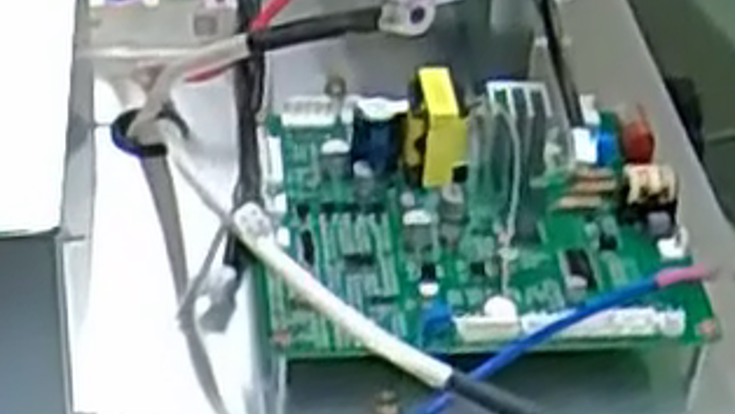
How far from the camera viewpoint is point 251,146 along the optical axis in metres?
0.583

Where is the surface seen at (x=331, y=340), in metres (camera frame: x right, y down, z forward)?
(-0.012, 0.043, 0.520)

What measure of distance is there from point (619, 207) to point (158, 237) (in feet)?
0.638

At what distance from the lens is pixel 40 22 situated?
60.3 centimetres

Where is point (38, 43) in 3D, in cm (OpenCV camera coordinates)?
(-12.6, -6.3, 61.0)

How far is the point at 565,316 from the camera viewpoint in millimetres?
523

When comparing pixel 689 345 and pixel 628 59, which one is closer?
pixel 689 345

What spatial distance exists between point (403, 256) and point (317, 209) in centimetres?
3.9

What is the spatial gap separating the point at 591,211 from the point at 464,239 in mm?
49

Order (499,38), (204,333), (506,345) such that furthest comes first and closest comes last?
(499,38)
(204,333)
(506,345)

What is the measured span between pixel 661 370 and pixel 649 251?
48 mm

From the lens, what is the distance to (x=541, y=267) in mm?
553

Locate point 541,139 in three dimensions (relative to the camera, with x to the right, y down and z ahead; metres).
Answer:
(0.063, -0.025, 0.577)

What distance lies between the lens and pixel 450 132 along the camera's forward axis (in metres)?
0.575

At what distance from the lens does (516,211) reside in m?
0.575

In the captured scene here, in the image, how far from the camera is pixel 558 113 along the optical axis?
0.587 m

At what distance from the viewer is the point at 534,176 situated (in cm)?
58.1

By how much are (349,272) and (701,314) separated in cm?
11.9

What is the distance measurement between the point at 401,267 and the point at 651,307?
8.5 cm

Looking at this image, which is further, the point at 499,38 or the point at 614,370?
the point at 499,38

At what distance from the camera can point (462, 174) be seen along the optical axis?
58.7 centimetres

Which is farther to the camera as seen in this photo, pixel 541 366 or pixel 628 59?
pixel 628 59

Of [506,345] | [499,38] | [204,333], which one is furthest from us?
[499,38]
